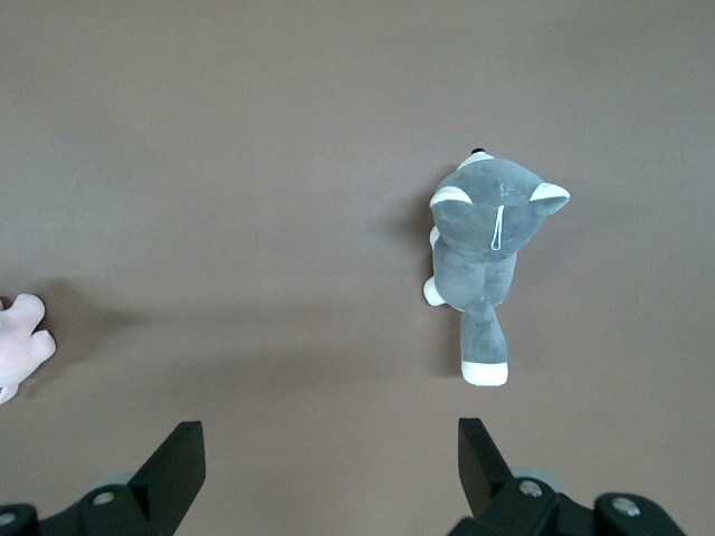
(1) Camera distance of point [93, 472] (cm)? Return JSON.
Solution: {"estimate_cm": 61.8}
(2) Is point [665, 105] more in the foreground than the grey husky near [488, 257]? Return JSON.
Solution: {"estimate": false}
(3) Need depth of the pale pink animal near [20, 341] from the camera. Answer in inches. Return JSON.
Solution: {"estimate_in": 21.8}
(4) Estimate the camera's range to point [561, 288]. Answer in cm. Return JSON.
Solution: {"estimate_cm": 59.7}
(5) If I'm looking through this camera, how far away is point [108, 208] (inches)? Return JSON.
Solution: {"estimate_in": 23.3}
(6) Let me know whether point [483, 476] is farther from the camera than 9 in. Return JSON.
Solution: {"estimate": false}
